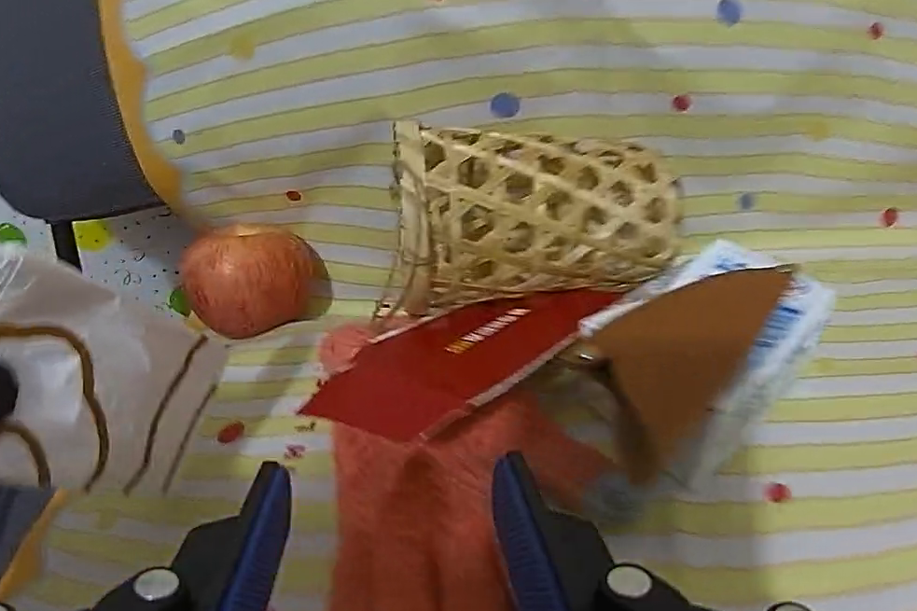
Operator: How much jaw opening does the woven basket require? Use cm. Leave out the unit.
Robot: 6.8
